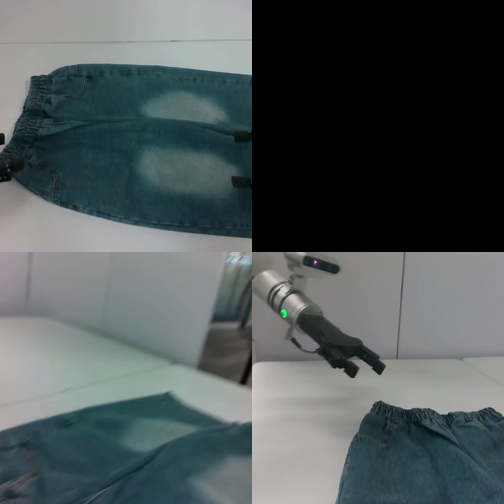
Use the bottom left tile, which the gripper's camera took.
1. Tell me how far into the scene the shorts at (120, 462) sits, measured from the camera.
0.428 m
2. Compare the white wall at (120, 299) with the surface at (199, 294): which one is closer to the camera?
The surface at (199, 294)
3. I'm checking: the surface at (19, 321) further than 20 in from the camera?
Yes
